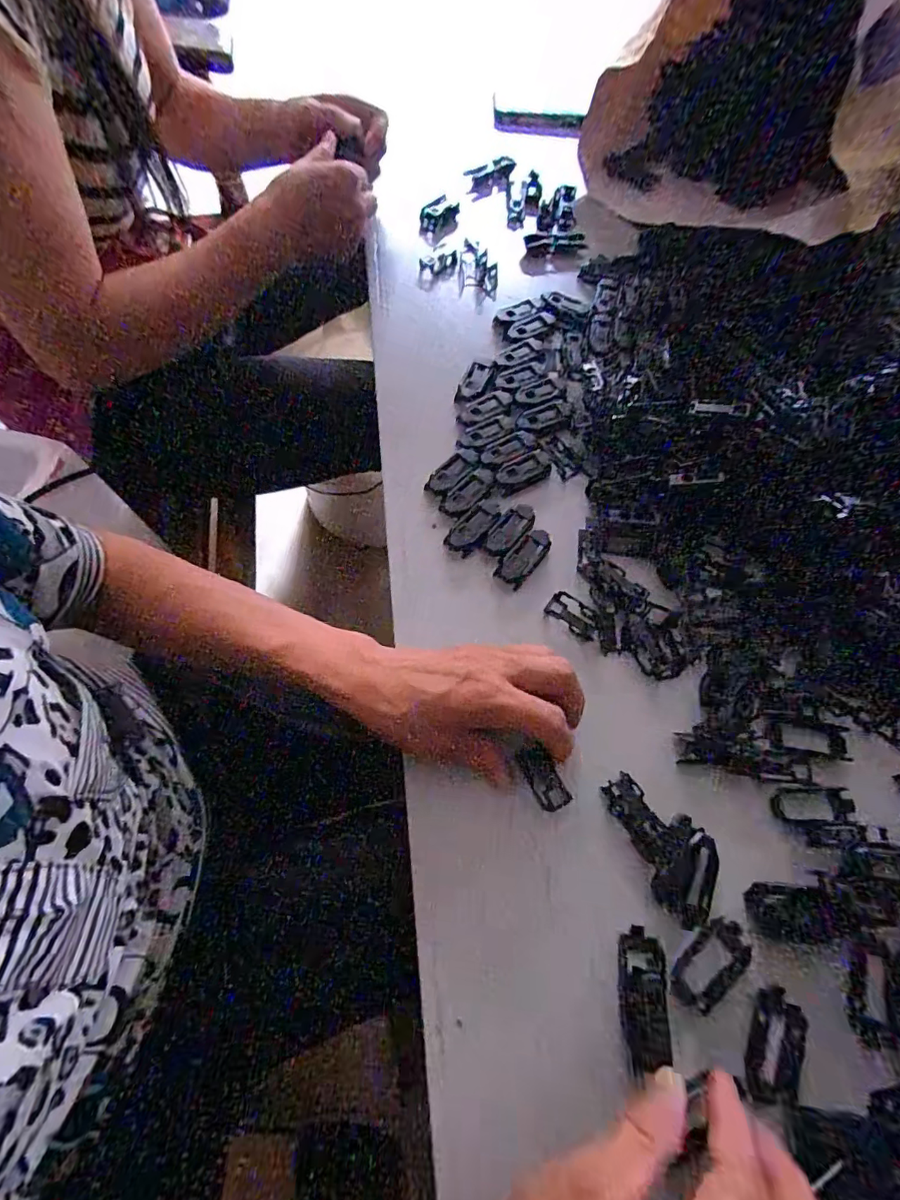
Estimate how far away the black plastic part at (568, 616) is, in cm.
36.3
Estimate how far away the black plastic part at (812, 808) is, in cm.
31.3
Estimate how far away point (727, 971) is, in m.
0.275
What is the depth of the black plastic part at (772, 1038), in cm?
26.2
